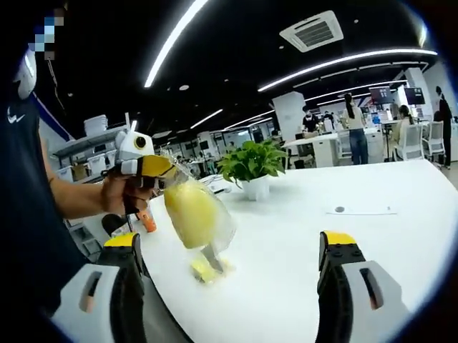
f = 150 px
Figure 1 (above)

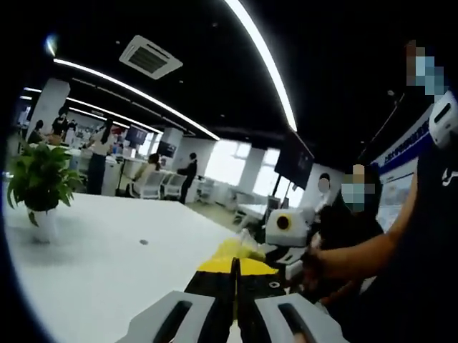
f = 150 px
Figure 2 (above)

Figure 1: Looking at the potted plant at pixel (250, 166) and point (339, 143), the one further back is point (339, 143).
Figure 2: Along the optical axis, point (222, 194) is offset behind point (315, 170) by 105.4cm.
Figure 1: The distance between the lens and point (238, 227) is 58.9cm.
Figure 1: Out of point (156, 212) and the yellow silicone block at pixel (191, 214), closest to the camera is the yellow silicone block at pixel (191, 214).
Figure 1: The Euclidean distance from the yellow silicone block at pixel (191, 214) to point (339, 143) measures 330.4cm.
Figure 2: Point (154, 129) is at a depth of 560.2cm.
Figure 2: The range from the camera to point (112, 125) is 436.7cm.
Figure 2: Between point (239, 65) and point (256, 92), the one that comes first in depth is point (239, 65).
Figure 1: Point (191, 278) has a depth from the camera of 34.0cm.
